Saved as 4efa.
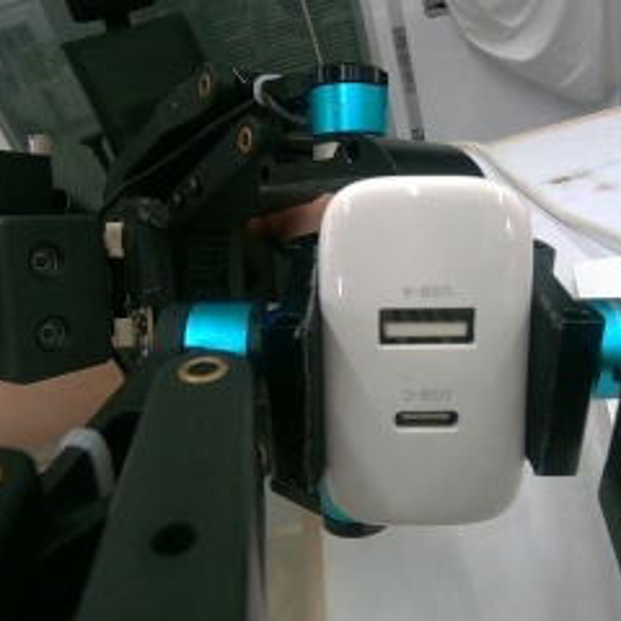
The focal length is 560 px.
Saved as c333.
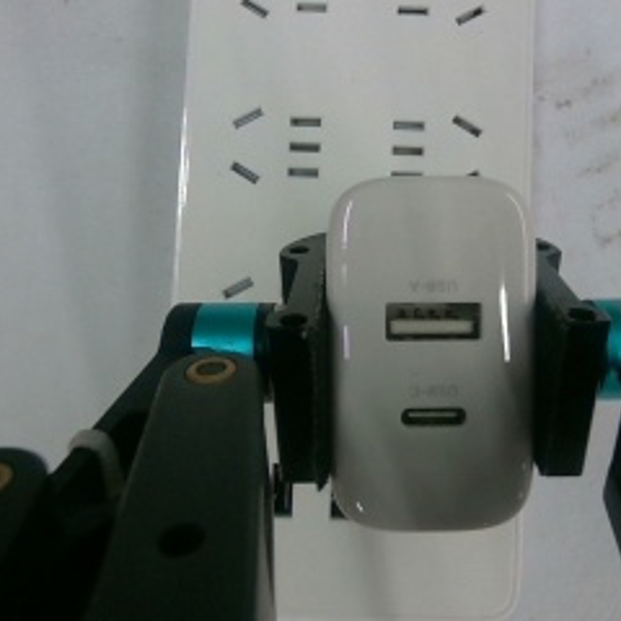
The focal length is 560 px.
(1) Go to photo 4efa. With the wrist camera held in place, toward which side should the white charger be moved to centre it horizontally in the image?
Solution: left
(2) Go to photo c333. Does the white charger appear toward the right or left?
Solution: right
